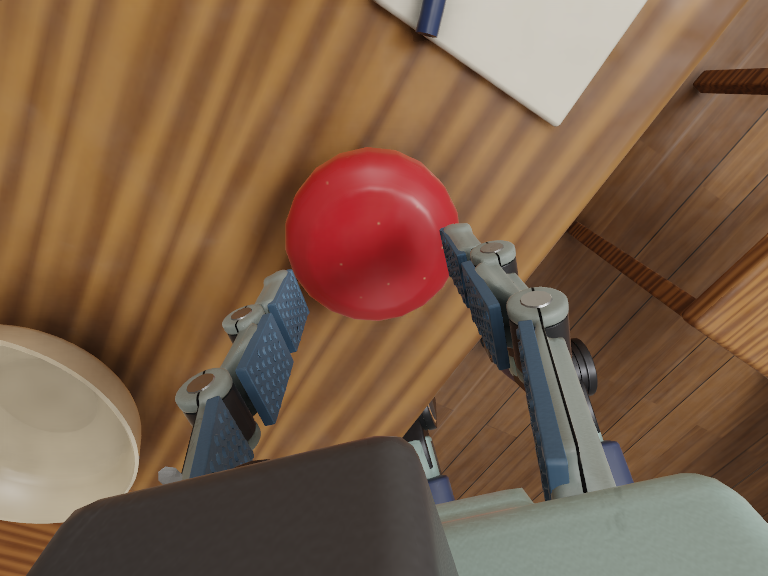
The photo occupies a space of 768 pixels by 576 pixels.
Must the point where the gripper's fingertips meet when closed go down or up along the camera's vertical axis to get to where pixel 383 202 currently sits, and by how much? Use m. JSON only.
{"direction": "up", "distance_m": 0.044}

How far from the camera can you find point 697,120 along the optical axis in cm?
93.8

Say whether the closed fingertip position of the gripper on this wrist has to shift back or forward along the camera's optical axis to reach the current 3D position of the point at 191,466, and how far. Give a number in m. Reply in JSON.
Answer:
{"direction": "back", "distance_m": 0.081}

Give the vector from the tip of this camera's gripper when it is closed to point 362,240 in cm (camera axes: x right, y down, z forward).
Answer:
(-0.6, -2.6, 3.6)

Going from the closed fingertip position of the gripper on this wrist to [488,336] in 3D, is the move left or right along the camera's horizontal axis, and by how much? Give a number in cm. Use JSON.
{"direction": "right", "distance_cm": 3.7}

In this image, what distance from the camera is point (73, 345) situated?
0.276m

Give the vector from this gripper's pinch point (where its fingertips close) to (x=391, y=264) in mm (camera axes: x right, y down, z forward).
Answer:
(9, -14, 43)

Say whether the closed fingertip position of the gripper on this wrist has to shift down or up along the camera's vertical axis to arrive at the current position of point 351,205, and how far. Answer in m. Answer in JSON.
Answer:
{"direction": "up", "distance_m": 0.042}

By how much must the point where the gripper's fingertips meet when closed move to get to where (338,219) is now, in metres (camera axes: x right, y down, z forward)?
(-0.018, -0.036, 0.033)

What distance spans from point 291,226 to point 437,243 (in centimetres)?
7.8

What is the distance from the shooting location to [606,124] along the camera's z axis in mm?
248

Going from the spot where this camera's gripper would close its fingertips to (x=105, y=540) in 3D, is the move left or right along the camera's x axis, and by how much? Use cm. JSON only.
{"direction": "left", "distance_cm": 1.6}

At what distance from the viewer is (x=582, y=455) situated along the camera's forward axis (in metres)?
0.074

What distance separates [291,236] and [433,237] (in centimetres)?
7.5

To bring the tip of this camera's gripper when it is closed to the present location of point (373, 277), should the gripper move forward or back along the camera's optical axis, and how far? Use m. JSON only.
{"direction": "forward", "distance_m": 0.046}

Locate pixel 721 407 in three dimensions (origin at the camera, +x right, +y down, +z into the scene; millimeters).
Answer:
(1122, 397, 1351)

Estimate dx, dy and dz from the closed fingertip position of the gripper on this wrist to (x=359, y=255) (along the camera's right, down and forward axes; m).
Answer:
(-0.008, -0.018, 0.039)

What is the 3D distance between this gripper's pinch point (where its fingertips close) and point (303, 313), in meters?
0.038

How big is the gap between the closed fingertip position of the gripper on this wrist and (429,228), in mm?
57

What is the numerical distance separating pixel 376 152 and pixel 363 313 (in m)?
0.088
